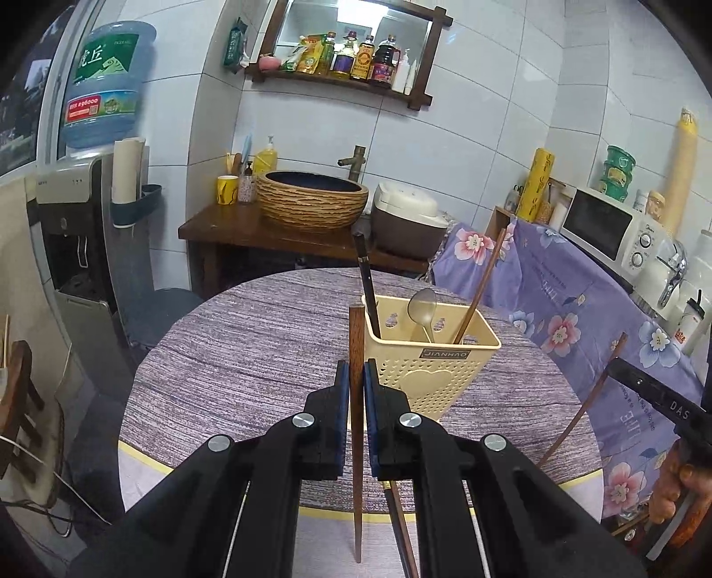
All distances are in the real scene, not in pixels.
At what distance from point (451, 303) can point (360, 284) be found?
0.22 m

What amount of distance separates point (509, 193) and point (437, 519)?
151.1 cm

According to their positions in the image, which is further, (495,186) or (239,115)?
(495,186)

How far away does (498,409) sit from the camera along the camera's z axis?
37.2cm

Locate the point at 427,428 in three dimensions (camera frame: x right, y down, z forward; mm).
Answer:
(20, 37, 70)

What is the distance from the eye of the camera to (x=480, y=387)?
1.337ft

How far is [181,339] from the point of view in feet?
1.14

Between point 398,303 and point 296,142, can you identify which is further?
point 296,142

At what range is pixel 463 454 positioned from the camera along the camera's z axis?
6.2 cm

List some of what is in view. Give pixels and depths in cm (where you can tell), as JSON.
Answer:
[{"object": "round purple-grey table", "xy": [249, 356], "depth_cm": 36.6}, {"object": "loose chopstick", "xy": [401, 525], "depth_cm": 20.8}, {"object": "microwave", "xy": [610, 227]}, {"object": "brown chopstick", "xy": [355, 338], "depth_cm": 10.8}, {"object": "spoon", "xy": [422, 311], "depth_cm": 27.7}, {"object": "cream utensil basket", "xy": [430, 358], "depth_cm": 24.3}]

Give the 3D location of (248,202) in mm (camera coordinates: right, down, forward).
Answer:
(-422, -379, 969)

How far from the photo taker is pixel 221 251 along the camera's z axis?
0.79 metres

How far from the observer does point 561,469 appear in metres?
0.27

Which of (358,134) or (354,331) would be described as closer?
(354,331)

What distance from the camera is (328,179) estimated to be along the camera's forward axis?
1.01 meters

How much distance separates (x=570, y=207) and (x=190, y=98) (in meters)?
1.43

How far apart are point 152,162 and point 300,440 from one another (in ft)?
3.14

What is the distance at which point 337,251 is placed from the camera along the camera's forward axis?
2.560 ft
